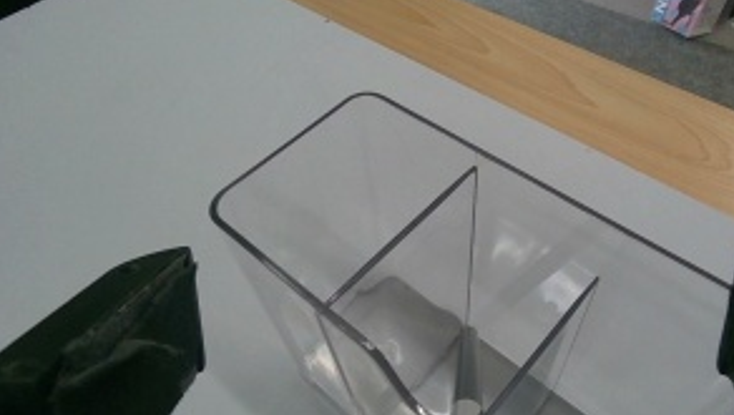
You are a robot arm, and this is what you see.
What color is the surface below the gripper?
It is a plain white or light grey surface.
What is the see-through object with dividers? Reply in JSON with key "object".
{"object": "clear plastic organizer"}
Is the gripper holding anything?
No, the gripper's jaws are open and it doesn't appear to be holding anything.
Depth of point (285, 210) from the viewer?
16.3 cm
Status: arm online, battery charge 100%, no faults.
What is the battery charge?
100%
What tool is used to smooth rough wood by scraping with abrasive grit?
Sandpaper or a sander
